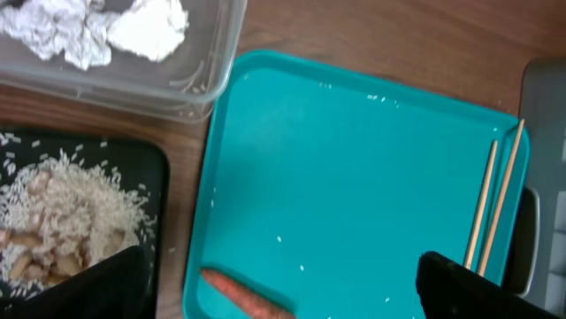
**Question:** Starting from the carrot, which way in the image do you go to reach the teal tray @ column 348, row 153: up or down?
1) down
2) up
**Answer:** 2

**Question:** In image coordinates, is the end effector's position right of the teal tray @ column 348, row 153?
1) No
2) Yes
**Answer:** 1

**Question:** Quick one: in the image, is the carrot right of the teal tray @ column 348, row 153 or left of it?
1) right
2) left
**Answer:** 2

